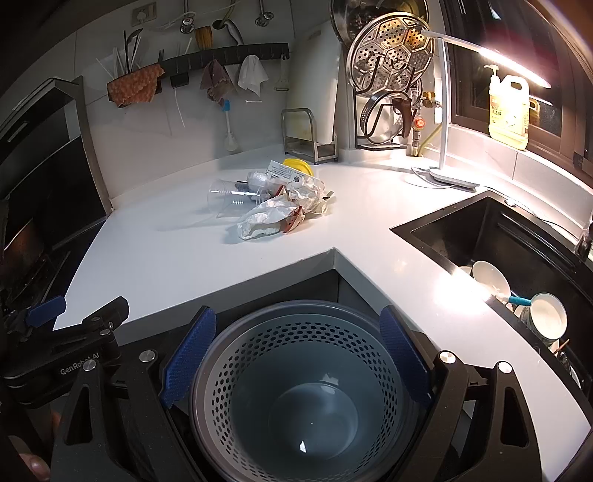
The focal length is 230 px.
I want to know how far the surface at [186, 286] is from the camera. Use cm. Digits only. 26
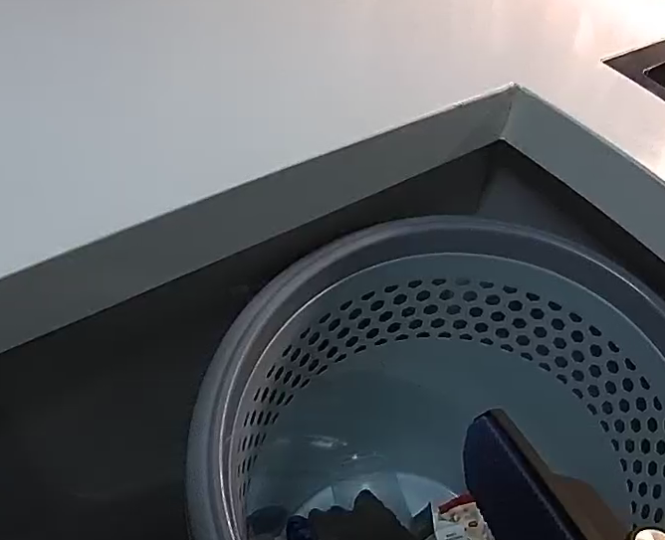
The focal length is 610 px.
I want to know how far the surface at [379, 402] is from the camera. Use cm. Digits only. 41
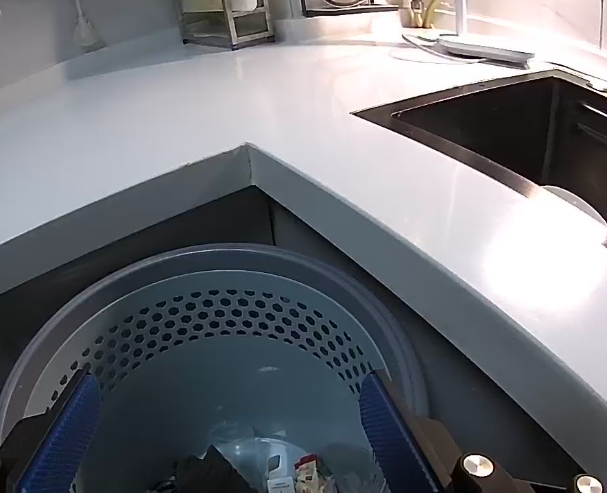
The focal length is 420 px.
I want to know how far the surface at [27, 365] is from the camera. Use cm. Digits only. 23
